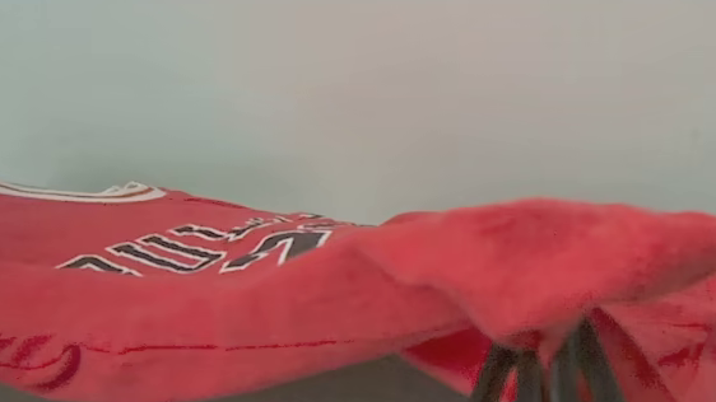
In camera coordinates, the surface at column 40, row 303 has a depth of 10 inches.
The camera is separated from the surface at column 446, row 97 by 17 inches.
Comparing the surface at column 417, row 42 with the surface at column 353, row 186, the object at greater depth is the surface at column 353, row 186.
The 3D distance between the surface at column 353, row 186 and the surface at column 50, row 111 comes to 13 inches.
